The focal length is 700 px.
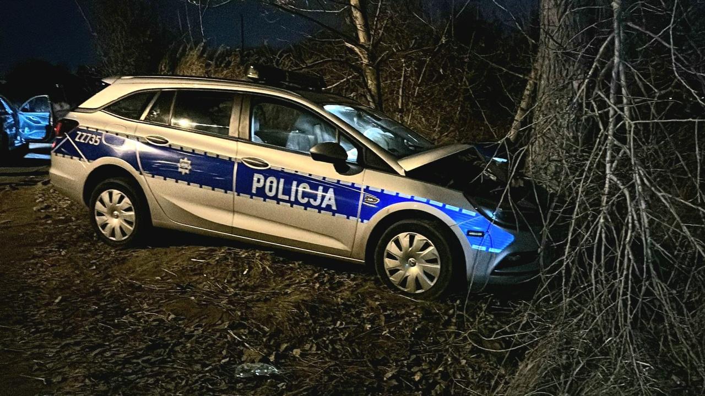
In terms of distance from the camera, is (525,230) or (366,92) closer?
(525,230)

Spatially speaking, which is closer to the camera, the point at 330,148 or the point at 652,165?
the point at 652,165

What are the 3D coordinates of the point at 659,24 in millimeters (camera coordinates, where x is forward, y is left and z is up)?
(4895, -2139, 1209)

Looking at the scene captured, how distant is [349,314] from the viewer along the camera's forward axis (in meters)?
5.23

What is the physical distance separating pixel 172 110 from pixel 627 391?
443 centimetres

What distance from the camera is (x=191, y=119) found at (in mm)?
6258

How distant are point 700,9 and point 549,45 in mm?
1246

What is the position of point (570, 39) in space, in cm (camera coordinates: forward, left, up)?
(397, -123, 90)

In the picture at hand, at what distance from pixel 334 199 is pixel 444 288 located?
44.3 inches

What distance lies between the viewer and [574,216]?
350 centimetres

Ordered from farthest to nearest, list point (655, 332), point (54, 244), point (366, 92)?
point (366, 92) → point (54, 244) → point (655, 332)

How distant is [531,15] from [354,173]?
14.6 ft

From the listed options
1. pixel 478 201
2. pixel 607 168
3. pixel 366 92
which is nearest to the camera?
pixel 607 168

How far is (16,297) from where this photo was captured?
17.1 ft

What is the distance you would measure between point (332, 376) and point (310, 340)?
0.52m

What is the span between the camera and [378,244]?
557 centimetres

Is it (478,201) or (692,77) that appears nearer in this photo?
(692,77)

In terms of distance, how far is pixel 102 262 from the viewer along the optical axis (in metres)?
6.07

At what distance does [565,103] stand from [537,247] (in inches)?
72.7

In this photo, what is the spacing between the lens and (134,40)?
17.4 meters

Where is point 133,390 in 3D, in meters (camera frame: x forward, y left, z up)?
(3.90, 1.21, -1.07)

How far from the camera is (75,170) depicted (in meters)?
6.52

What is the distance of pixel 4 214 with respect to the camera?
775 cm
